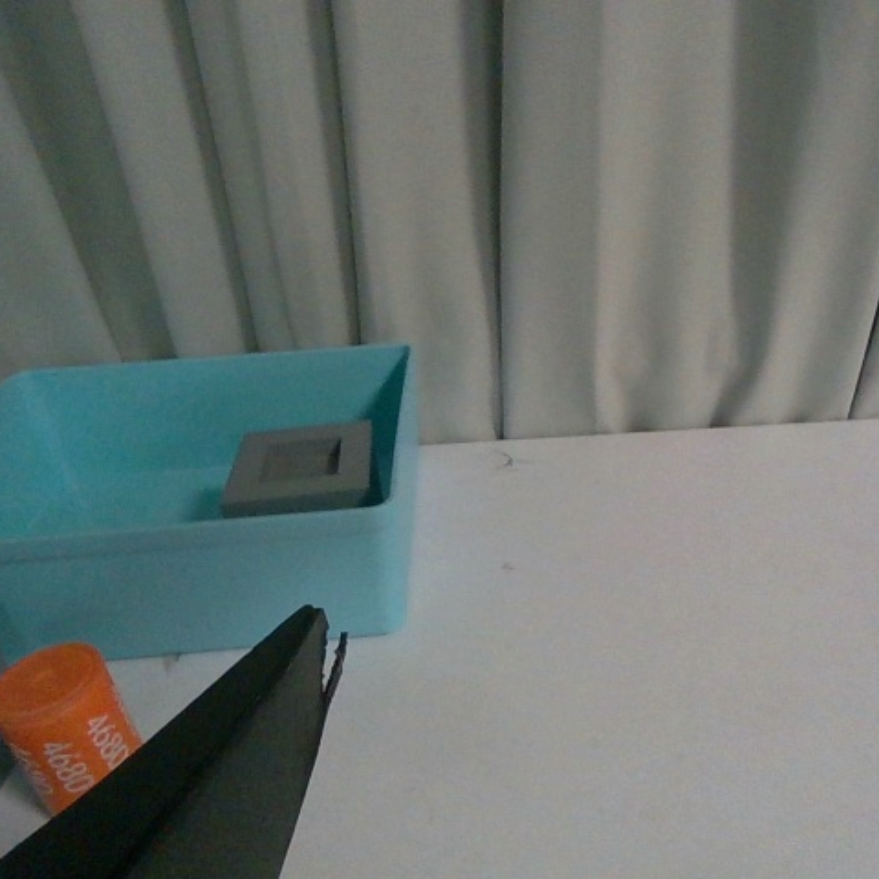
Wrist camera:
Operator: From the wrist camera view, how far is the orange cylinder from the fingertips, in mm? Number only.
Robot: 319
